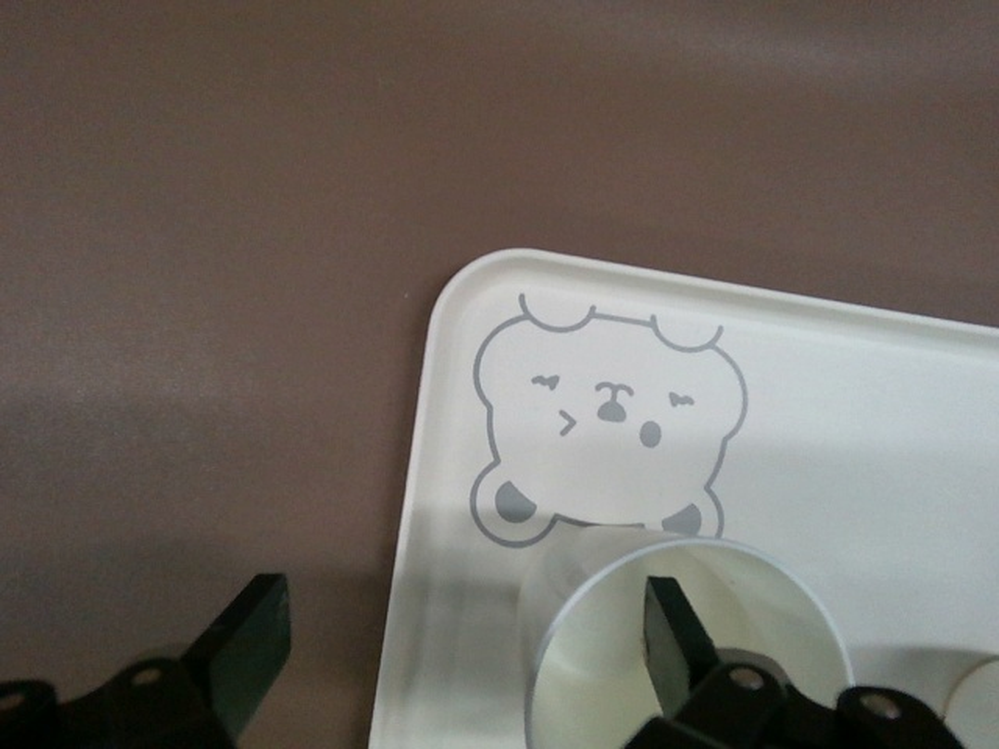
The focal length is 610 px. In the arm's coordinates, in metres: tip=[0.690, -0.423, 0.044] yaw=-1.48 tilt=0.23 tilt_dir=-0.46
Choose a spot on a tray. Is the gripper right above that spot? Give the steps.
Tray: at (874, 406)
Going straight down, the gripper lands at: (458, 575)
Gap right in the picture ≈ 0.163 m
Gap up in the picture ≈ 0.057 m
Picture right, in the arm's axes = (cos(yaw), sin(yaw)) = (cos(-1.48), sin(-1.48)) = (0.091, -0.996)
Picture up, in the arm's axes = (-sin(yaw), cos(yaw)) = (0.996, 0.091)
Move = gap right · picture right + gap up · picture up = 0.163 · (0.091, -0.996) + 0.057 · (0.996, 0.091) = (0.072, -0.157) m
Target = tip + move = (0.690, -0.423) + (0.072, -0.157) = (0.762, -0.580) m
Length of the move = √(0.072² + (-0.157)²) = 0.173 m
Lined up (within 0.02 m)? 0.173 ≥ 0.02, so no
